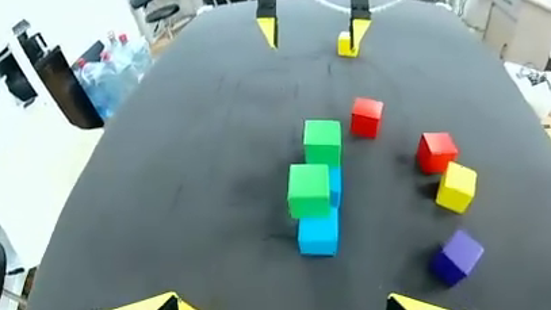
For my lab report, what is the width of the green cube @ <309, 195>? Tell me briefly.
Edge to edge, the green cube @ <309, 195> spans 30 millimeters.
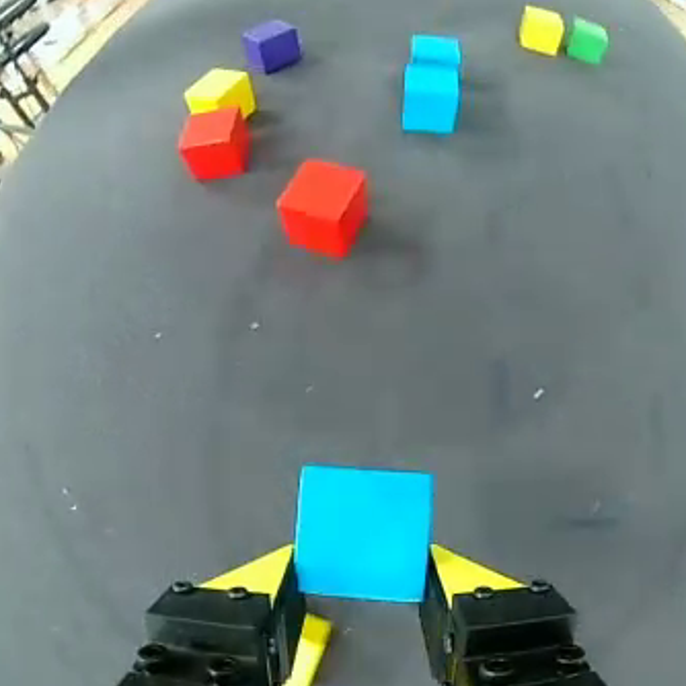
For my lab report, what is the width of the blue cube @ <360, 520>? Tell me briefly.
Edge to edge, the blue cube @ <360, 520> spans 28 millimeters.
